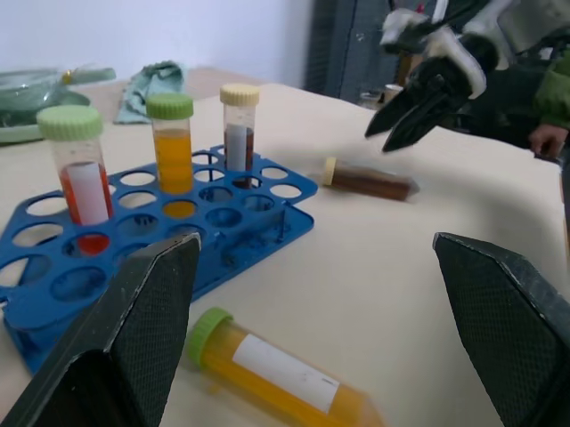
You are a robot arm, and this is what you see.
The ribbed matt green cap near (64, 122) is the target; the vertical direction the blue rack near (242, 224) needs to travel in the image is up.
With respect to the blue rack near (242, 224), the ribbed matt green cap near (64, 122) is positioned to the left in the frame.
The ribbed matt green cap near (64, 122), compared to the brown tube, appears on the left side in the image.
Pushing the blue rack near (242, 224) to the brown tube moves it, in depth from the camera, farther
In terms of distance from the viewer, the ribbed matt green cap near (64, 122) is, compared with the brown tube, closer.
